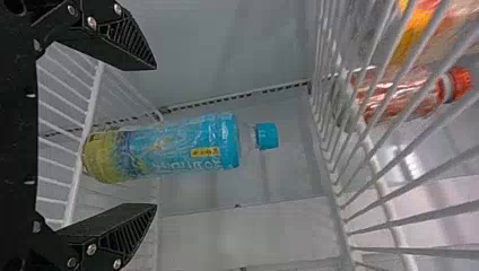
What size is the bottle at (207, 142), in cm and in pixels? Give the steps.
Physical size: about 20.5 cm
Edges: (82, 157), (277, 134)
Size in pixels = sqrt((277 - 82)^2 + (157 - 134)^2) = 196 px
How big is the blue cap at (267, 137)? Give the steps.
Physical size: about 2.7 cm
Edges: (267, 123), (267, 148)
Size in pixels = 148 - 123 = 25 px
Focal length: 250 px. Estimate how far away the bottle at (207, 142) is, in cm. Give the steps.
Depth = focal length * physical size / size in pixels = 250 * 20.5 / 196 = 26.1 cm
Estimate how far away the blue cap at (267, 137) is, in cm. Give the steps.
Depth = focal length * physical size / size in pixels = 250 * 2.7 / 25 = 27.0 cm
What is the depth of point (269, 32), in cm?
32.2
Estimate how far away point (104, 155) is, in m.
0.251
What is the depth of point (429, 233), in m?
0.322
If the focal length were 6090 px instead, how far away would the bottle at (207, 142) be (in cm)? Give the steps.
Depth = focal length * physical size / size in pixels = 6090 * 20.5 / 196 = 637.0 cm
